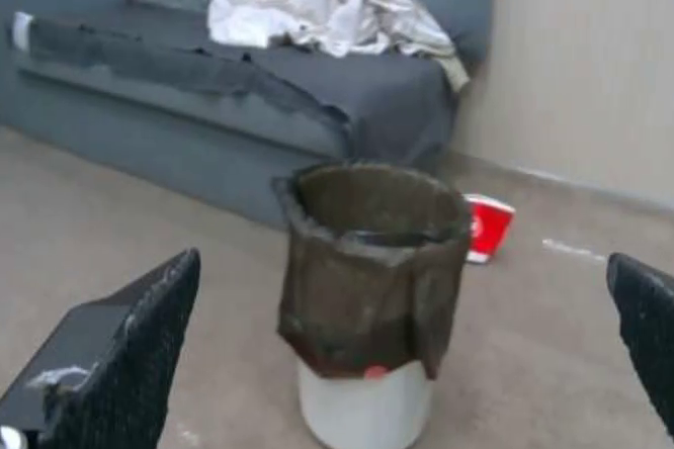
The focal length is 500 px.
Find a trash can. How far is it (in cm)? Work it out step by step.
Pixel: (372, 350)
Endpoints: (279, 313), (455, 308)
Span in the image = √((455 − 279)² + (313 − 308)²) = 176 px
Real span ≈ 22.2 cm
Depth = focal length × real span / span in the image = 500 × 22.2 / 176 = 63.1 cm
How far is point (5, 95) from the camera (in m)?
1.624
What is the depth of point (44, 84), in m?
1.489
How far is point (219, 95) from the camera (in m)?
1.133
